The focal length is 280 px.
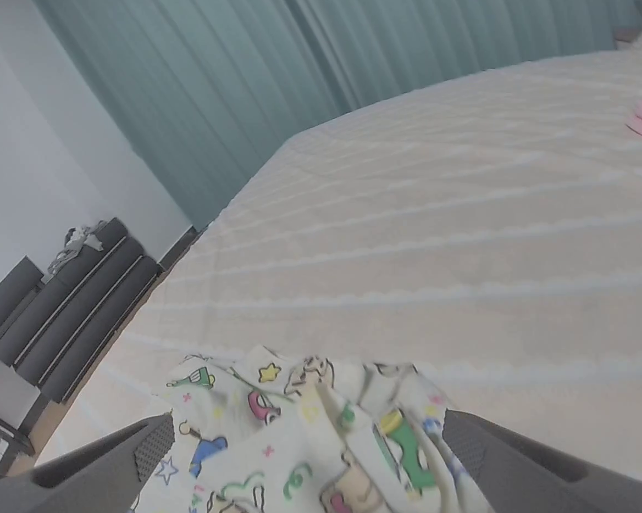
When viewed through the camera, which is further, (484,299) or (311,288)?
(311,288)

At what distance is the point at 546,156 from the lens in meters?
0.333

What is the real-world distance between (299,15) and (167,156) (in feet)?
4.375

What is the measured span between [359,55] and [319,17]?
0.260 metres

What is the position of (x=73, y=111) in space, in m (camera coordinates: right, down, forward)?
(-1.681, -1.048, 1.443)

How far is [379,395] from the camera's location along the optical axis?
17.7 centimetres

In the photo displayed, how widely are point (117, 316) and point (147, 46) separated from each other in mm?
1737

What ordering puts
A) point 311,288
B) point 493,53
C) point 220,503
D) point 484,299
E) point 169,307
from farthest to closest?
point 493,53 > point 169,307 > point 311,288 > point 484,299 > point 220,503

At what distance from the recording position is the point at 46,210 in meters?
1.468

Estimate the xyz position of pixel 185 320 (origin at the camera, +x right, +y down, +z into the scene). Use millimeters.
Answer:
(-215, 100, 417)

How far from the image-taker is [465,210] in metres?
0.326

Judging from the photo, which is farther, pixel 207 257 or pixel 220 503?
pixel 207 257

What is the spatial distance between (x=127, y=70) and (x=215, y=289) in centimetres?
197.7

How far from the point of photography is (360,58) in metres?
1.220

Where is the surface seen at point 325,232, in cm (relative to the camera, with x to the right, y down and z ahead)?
(0.7, -3.6, 43.1)

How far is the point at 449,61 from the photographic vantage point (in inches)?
44.44

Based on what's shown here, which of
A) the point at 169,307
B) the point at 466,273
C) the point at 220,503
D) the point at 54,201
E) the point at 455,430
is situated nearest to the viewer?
the point at 455,430

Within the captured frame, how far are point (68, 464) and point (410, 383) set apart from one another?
19.0cm

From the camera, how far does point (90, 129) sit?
1.559 meters

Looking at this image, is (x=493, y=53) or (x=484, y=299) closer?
(x=484, y=299)

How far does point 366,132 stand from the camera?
775 mm

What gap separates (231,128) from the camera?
1.674m

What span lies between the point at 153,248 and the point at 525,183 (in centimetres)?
225.4
